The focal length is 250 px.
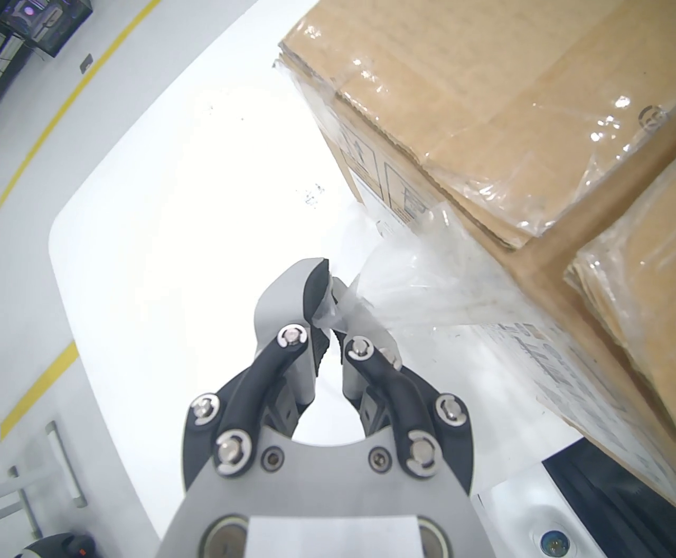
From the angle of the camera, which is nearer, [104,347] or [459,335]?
[459,335]

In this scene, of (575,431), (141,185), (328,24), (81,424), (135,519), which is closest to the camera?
(328,24)

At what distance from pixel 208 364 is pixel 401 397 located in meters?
0.273

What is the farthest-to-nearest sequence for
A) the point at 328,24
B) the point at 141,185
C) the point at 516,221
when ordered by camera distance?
the point at 141,185, the point at 328,24, the point at 516,221

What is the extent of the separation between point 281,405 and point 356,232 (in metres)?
0.193

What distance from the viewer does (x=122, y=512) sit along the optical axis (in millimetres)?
1060

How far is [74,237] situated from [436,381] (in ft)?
1.758

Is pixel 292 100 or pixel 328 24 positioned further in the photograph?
pixel 292 100

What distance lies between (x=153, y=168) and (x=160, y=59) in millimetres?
1501

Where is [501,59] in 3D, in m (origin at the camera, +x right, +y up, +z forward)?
(0.057, 0.073, 0.077)

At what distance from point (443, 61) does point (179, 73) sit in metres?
1.650

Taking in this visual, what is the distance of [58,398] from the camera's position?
1227mm

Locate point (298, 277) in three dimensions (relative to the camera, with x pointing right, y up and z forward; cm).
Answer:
(-1.3, 0.2, 10.9)

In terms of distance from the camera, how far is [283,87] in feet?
0.933

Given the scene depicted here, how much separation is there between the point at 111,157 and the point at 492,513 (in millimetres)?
917

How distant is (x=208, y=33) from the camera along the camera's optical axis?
3.765 feet

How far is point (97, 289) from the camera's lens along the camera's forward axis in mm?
347

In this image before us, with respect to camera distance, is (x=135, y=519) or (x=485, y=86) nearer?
(x=485, y=86)

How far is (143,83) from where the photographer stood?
1.244 metres

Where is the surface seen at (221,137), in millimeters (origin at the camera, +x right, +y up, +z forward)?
(-132, 177, 303)

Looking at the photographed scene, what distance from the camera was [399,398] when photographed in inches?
2.86

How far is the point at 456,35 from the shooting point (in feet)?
0.266

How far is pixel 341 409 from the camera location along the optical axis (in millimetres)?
239
